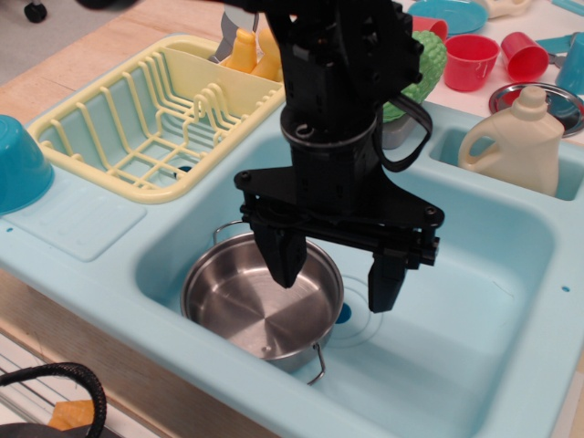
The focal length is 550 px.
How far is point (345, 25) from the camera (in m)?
0.18
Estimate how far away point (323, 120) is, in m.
0.21
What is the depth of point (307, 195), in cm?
25.0
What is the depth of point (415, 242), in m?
0.26
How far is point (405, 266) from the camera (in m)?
0.26
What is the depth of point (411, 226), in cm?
24.4
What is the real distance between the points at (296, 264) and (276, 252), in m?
0.03
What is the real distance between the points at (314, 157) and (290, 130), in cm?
1.7
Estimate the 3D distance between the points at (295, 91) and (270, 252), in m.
0.10
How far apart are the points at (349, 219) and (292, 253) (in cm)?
5.9
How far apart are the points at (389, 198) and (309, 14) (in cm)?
10.7
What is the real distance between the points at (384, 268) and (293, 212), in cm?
5.4
